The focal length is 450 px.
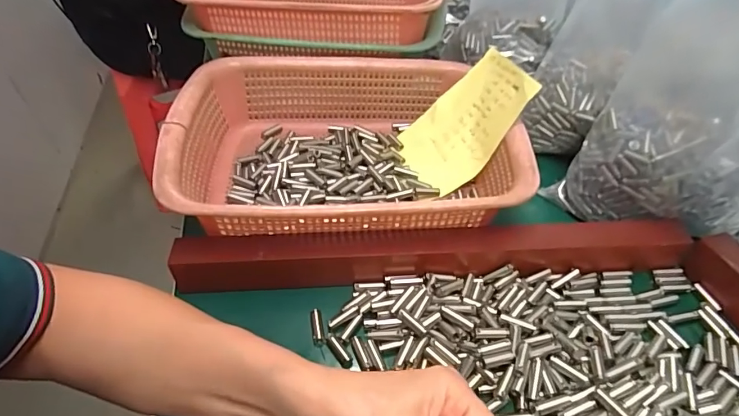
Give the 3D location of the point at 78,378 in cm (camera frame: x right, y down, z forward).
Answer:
(-18.4, 10.8, 28.5)

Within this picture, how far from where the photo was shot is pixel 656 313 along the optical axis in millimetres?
342

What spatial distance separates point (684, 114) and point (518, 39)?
19.1 cm

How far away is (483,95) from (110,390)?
0.389 metres

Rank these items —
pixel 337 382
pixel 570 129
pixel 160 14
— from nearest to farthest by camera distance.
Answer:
1. pixel 337 382
2. pixel 570 129
3. pixel 160 14

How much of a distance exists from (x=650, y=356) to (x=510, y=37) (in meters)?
0.348

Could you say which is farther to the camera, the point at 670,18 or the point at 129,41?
the point at 129,41

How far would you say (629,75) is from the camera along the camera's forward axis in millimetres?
387

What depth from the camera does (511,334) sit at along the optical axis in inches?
12.21

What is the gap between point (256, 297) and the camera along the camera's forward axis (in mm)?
351

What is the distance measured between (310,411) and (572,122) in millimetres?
369

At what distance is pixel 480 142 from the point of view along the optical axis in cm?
42.9

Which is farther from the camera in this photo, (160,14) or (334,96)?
(160,14)

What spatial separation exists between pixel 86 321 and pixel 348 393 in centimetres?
17.1

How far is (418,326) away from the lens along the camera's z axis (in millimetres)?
315

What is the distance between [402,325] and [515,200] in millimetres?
124

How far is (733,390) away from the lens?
299 millimetres

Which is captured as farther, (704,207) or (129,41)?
(129,41)

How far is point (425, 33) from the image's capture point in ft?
1.609

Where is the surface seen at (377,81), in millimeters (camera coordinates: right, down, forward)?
(8, -136, 481)

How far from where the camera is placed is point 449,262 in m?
0.355

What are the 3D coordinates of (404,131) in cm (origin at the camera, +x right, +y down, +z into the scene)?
(3.8, -8.3, 49.1)

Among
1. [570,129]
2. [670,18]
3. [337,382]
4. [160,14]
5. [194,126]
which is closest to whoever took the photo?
[337,382]
